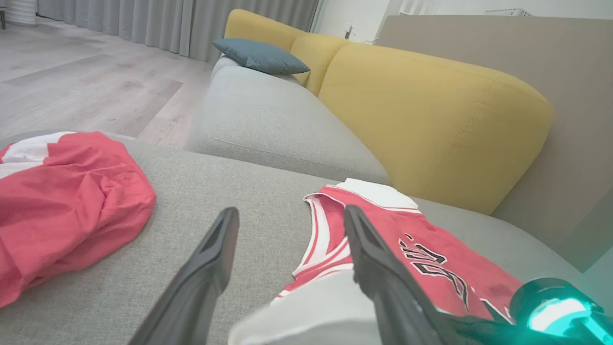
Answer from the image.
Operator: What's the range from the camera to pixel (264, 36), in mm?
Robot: 2669mm or so.
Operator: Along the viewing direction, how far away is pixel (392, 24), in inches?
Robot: I'd say 67.6in.
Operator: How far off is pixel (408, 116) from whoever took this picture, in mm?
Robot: Depth: 846mm.
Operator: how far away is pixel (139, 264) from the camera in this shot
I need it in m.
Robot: It's roughly 0.209m from the lens.
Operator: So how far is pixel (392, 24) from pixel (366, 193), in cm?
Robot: Somewhere around 161.8cm.
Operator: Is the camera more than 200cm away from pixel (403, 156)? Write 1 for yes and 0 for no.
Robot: 0
